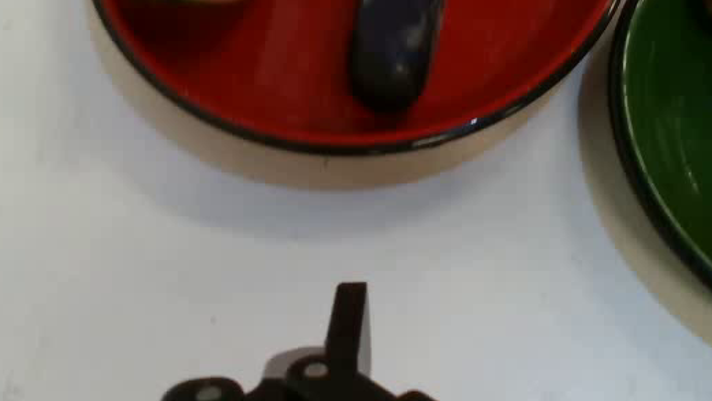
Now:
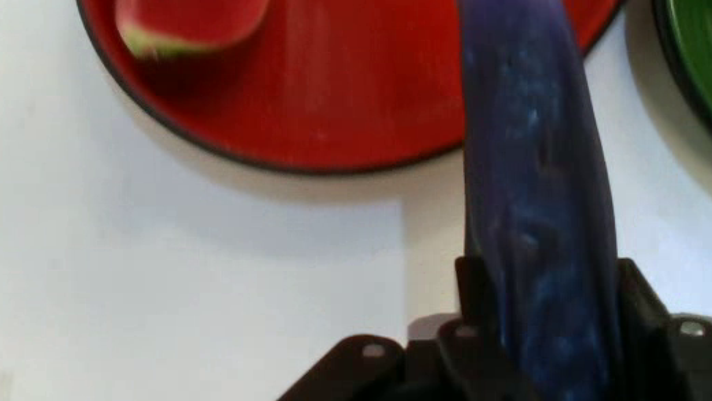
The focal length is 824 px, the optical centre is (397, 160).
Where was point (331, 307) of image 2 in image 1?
[245, 273]
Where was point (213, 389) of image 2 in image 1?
[107, 326]
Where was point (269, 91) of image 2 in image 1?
[240, 61]
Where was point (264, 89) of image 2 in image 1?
[236, 59]
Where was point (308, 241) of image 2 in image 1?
[239, 207]
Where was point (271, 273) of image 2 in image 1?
[195, 228]
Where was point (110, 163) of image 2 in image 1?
[67, 92]
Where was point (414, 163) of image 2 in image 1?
[360, 150]
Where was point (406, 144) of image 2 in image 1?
[357, 132]
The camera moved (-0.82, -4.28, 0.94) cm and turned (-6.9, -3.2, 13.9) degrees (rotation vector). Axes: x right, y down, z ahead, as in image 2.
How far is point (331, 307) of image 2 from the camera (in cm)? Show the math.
Match in image 1: (245, 273)
Lens distortion: small
Corrected for the turn = (245, 273) rotated by (6.9, 3.2, -13.9) degrees = (312, 200)
Disparity in y = 200 − 307 = -107 px
Pixels from centre = 200 − 160 = 40 px
Depth = (focal length × move down − pixels from centre × move ahead) / disparity = (824 × (-4.28) − 40 × 0.94) / (-107) = (-3526.72 − 37.6) / (-107) = -3564.32 / (-107) = 33.3 cm
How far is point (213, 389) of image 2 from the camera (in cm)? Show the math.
Match in image 1: (107, 326)
Lens distortion: small
Corrected for the turn = (107, 326) rotated by (6.9, 3.2, -13.9) degrees = (197, 280)
Disparity in y = 280 − 389 = -109 px
Pixels from centre = 280 − 160 = 120 px
Depth = (focal length × move down − pixels from centre × move ahead) / disparity = (824 × (-4.28) − 120 × 0.94) / (-109) = (-3526.72 − 112.8) / (-109) = -3639.52 / (-109) = 33.4 cm
